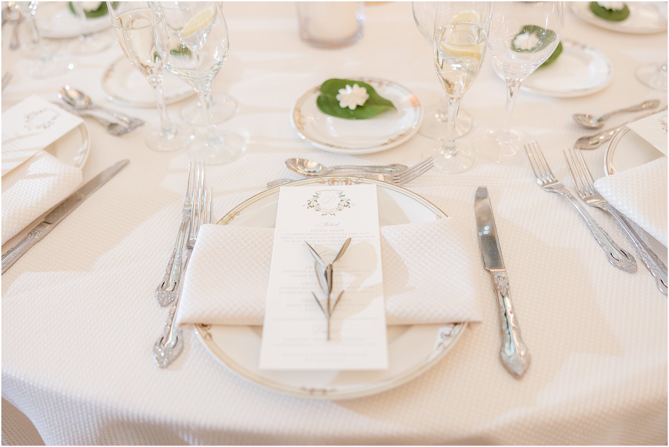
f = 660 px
What distance is the folded napkin seen at (406, 274) from the camera at (cm)? Reply in plain English.
From the viewpoint of this photo, the folded napkin seen at (406, 274) is 59.5 centimeters away.
How long is the folded napkin seen at (406, 274) from one end to the other (cm)? Reply in plain English.
The estimate for the length of the folded napkin seen at (406, 274) is 26.5 centimeters.
Looking at this photo, what's the depth of the white dinner plate seen at (400, 339) (cm)? Reply in plain English.
The estimated depth of the white dinner plate seen at (400, 339) from the camera is 55.3 centimeters.
